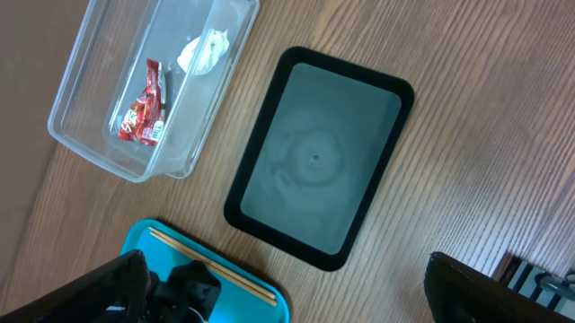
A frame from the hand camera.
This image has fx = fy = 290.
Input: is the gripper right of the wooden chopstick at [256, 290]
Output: yes
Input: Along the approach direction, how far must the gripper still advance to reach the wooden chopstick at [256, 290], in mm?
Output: about 252 mm
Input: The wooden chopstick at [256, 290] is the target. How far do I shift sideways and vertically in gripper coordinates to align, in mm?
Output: left 45 mm, down 297 mm
